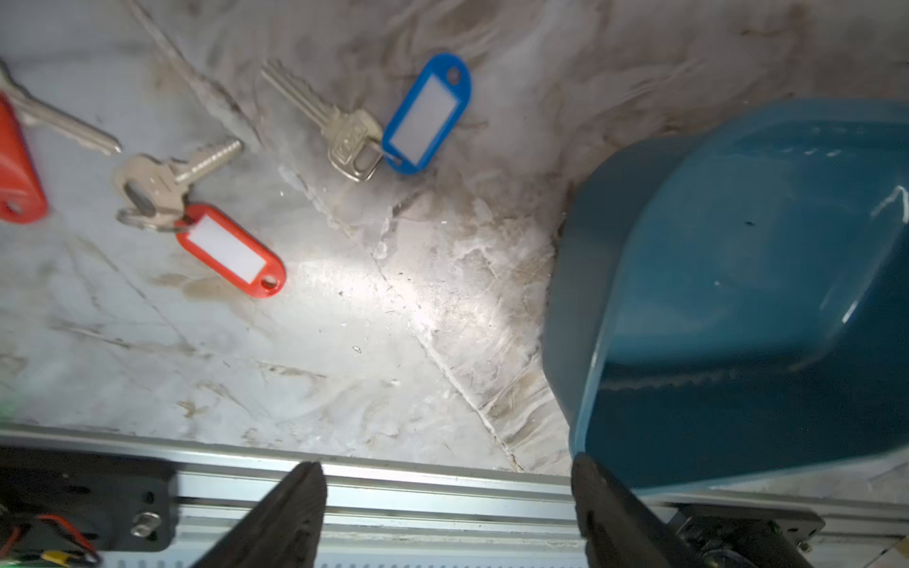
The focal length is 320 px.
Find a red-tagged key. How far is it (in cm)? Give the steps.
Location: (216, 241)
Edges: (216, 271), (245, 232)
Size in the image = √((245 - 216)² + (271 - 232)²) = 49 px
Actual size ≈ 2.3 cm
Distance = focal length · actual size / size in the image = 320 · 2.3 / 49 = 15.0 cm
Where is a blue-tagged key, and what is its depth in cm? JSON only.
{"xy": [433, 105], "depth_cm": 13.5}
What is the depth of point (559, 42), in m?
0.135
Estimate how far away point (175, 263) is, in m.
0.148
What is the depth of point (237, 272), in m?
0.151
